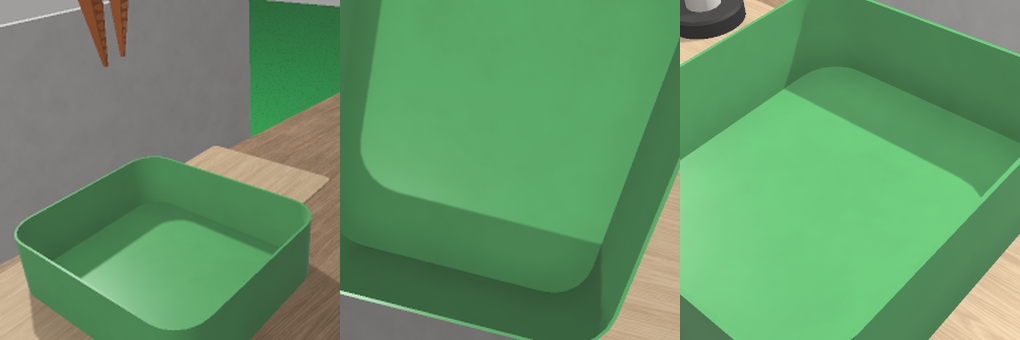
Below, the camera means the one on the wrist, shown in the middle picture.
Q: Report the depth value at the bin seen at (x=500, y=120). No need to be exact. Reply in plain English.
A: That's 371mm.
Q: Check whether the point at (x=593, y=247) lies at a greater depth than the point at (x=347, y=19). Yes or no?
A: Yes
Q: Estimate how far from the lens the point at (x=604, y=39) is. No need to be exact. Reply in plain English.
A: About 356mm from the camera.
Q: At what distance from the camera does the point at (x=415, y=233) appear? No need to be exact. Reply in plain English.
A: About 397mm from the camera.
